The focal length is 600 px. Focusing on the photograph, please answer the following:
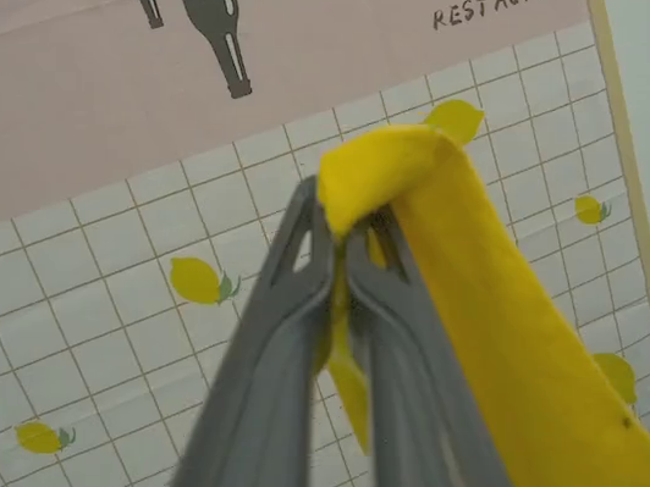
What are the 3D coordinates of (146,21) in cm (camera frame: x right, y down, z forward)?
(-15.2, -18.8, 48.0)

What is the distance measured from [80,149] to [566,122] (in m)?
0.479

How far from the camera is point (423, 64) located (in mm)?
556

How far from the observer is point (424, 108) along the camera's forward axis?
1.865 feet

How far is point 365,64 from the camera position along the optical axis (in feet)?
1.777

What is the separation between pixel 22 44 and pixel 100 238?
0.574 feet

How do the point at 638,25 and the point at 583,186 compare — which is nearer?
the point at 583,186

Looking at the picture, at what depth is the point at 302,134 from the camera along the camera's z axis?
543mm

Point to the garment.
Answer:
(589, 441)

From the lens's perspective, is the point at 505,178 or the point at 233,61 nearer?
the point at 233,61

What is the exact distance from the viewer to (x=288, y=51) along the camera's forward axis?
0.520 meters

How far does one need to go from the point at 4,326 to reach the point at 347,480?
1.220 ft

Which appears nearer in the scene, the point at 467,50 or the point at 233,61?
the point at 233,61

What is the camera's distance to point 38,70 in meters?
0.469

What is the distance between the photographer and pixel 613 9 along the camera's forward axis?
2.600 ft

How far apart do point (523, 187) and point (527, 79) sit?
0.112 m

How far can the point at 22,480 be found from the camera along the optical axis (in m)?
0.562

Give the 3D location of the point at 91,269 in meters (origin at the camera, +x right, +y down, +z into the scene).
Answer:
(-0.205, 0.022, 0.525)
